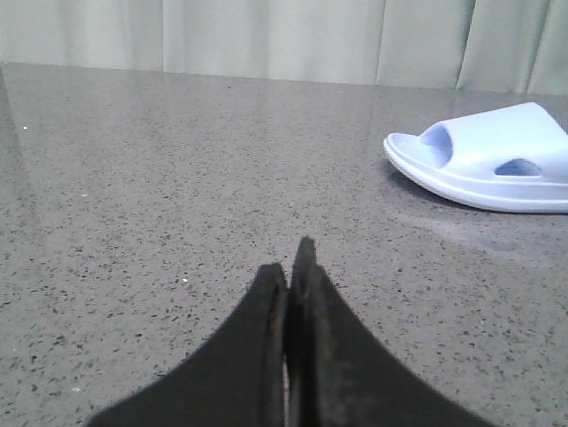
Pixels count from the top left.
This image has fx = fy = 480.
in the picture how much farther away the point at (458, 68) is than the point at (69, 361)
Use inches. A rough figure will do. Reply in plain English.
Depth difference is 19 inches.
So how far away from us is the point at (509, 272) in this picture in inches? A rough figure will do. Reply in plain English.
Approximately 11 inches.
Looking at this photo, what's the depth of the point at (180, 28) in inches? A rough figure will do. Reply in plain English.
It's about 27 inches away.
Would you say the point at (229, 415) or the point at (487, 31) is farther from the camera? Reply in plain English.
I think the point at (487, 31).
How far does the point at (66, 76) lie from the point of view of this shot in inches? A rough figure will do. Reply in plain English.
I'd estimate 27 inches.
